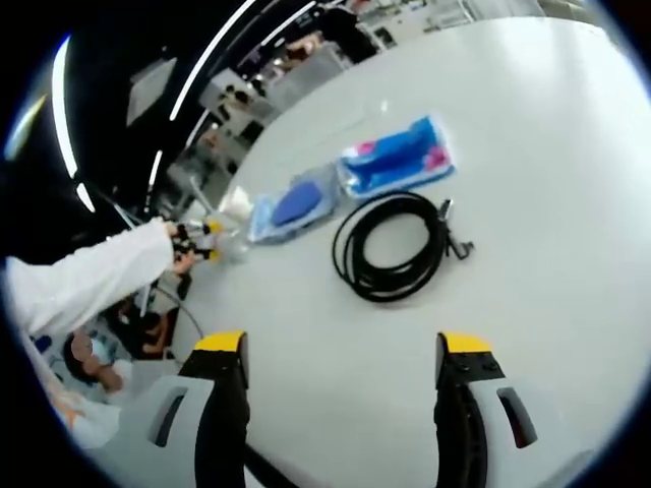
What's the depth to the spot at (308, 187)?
0.334 meters.
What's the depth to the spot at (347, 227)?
0.253 meters.
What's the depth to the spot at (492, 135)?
0.178 meters.
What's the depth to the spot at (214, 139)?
3.404 meters.
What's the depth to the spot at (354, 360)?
0.166 meters.
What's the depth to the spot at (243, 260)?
0.387 meters.
